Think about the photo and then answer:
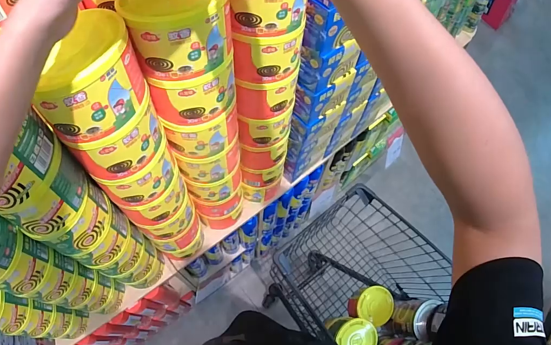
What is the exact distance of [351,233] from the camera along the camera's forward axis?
3.716ft

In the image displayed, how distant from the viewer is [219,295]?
144.9cm

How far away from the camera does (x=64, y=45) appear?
0.946 feet

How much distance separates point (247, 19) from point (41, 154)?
1.038 feet

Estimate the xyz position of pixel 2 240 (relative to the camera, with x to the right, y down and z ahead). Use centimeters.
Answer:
(-37.6, 9.1, 33.9)

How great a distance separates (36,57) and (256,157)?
1.922 ft

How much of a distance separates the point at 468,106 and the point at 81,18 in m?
0.39

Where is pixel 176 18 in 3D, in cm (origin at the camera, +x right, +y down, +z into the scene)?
(-10.2, -17.0, 32.3)

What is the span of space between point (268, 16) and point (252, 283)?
133.2cm

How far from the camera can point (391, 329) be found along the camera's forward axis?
3.299 ft

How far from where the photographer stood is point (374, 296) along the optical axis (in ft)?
3.33

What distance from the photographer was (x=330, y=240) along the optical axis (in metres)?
1.16

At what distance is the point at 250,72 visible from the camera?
50.6 cm

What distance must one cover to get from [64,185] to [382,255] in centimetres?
99.6

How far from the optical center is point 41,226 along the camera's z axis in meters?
0.36

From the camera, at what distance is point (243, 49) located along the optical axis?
469mm

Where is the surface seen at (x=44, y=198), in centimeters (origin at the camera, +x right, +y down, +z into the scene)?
(-28.1, 2.8, 33.3)
